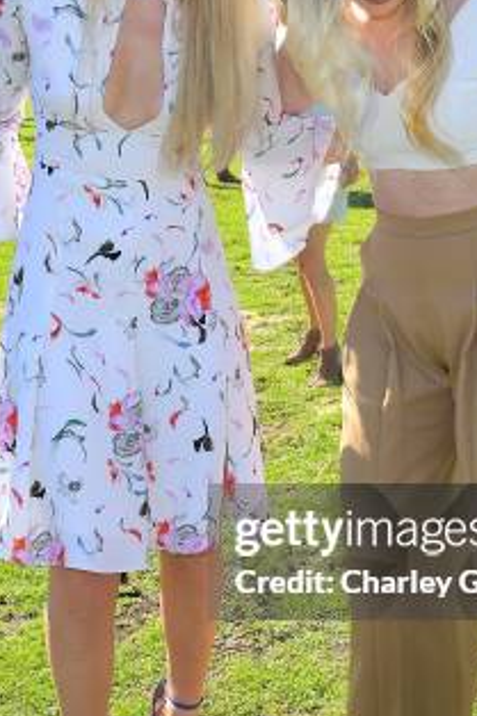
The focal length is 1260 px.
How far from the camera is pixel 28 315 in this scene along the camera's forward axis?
8.54 feet

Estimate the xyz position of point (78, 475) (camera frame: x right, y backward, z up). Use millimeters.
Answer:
(-322, -2586, -237)

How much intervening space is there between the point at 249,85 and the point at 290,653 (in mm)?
1760

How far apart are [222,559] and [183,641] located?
8.1 inches

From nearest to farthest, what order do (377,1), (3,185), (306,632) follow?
(377,1) → (3,185) → (306,632)

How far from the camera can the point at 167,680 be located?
3072mm

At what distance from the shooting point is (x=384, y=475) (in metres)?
2.53

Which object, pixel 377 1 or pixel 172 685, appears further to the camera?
pixel 172 685

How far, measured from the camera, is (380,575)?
8.65 feet

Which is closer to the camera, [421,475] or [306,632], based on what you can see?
[421,475]

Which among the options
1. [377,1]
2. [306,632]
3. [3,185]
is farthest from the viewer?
[306,632]

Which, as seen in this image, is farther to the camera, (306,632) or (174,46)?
(306,632)

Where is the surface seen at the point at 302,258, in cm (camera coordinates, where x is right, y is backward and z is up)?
(30, -586, 46)

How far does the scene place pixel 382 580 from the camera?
2631mm

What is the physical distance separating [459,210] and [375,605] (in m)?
0.85

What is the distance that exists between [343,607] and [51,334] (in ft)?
5.68

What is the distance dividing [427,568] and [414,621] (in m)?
0.11

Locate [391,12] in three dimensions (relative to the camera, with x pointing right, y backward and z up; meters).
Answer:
(0.28, -2.30, 0.64)

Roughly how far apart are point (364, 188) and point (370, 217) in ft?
6.39

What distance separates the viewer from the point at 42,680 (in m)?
3.58

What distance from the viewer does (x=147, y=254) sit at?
258cm

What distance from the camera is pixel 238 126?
2.64 metres

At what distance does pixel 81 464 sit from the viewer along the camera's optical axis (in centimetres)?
258
